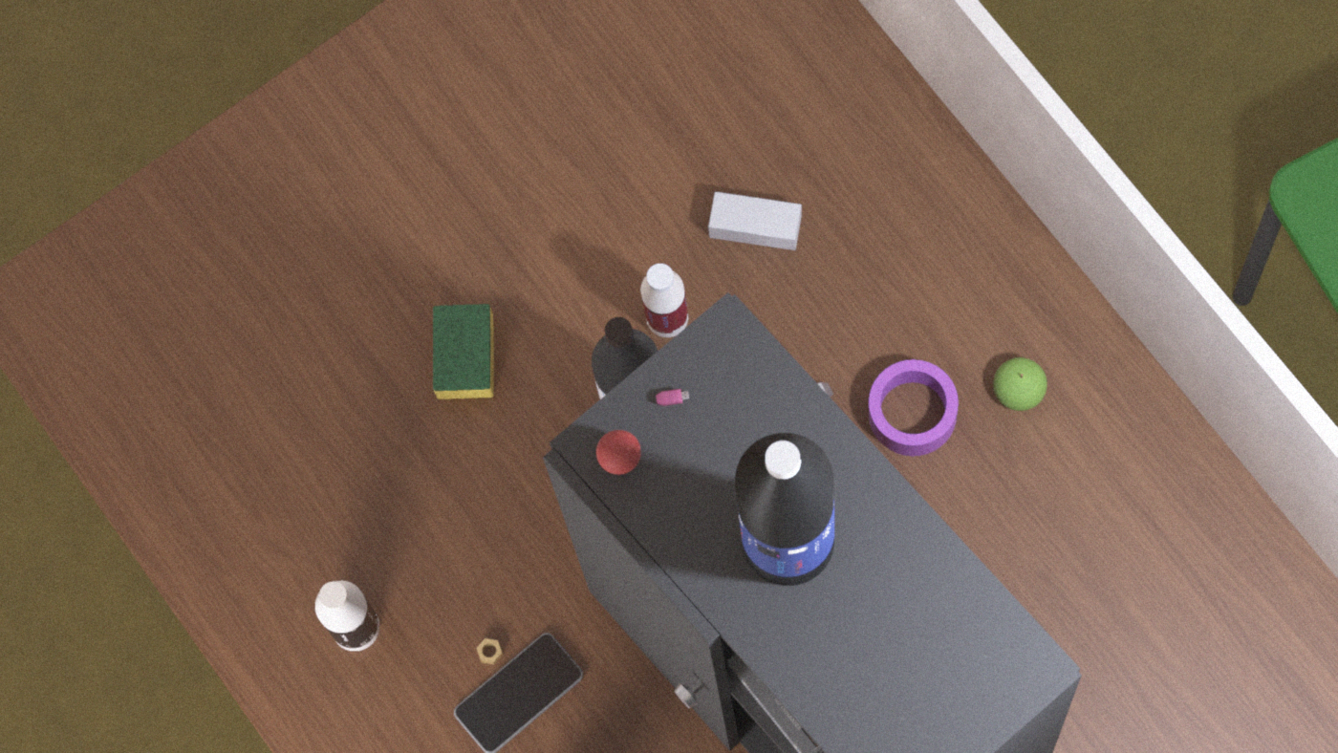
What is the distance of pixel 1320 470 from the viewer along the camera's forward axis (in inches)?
135.33

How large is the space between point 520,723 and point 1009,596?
2.598 ft

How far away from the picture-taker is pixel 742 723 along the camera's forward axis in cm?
361.8

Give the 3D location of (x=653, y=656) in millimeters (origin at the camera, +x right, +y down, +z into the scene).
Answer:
(-18, 315, 3594)

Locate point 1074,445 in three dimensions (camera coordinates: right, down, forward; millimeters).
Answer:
(468, 80, 3700)

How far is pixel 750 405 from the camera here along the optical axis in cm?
310.8

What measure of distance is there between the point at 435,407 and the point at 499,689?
0.35 metres

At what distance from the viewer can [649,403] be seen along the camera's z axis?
10.216ft

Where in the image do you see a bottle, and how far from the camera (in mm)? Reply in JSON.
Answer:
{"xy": [786, 508], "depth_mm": 2814}

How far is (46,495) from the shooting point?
15.217 ft

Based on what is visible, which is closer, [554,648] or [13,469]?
[554,648]

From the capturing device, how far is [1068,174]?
3.56m

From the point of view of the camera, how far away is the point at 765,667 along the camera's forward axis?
9.956 feet

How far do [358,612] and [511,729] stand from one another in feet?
0.75

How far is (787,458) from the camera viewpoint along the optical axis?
277.0cm

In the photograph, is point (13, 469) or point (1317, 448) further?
point (13, 469)

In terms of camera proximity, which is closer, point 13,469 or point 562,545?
point 562,545

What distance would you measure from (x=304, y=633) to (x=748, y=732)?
1.723ft
